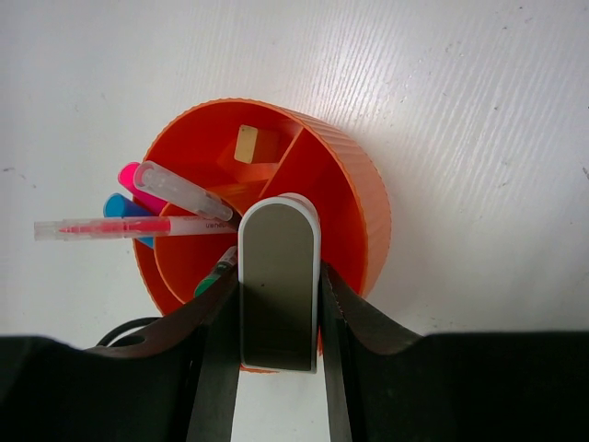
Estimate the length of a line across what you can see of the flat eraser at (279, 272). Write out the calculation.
True span ≈ 6.2 cm
Endpoints: (279, 195), (279, 371)
Span in the image = 371 - 195 = 176 px
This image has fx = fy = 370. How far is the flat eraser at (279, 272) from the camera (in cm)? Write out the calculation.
Depth = focal length × true span / span in the image = 370 × 6.2 / 176 = 13.0 cm
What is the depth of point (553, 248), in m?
0.214
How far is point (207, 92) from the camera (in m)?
0.293
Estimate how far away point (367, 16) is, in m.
0.234
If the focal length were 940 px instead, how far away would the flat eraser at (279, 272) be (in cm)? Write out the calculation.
Depth = focal length × true span / span in the image = 940 × 6.2 / 176 = 33.1 cm
